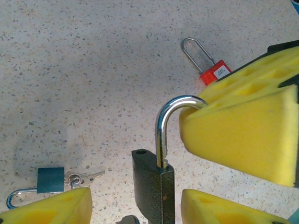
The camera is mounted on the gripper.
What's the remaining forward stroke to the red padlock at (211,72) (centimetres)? Along where the gripper points, the separation between its tips and the red padlock at (211,72) is 22.4 cm.
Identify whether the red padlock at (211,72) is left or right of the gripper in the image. Compared with the jaws, the red padlock at (211,72) is off to the right.
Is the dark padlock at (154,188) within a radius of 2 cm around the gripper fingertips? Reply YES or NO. YES
